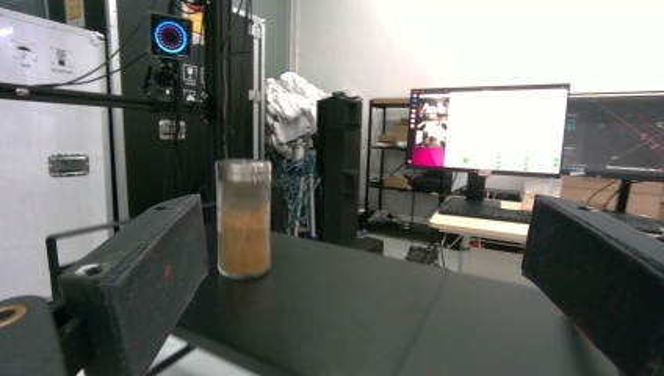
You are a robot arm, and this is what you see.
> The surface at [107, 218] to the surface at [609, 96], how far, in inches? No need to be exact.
Roughly 91 inches
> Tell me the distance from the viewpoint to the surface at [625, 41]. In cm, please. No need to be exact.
Roughly 228 centimetres
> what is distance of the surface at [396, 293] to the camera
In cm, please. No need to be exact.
Roughly 28 centimetres
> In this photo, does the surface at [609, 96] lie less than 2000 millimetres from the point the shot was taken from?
Yes
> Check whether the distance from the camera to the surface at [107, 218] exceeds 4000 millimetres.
No
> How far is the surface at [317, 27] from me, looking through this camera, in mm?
Roughly 3408 millimetres
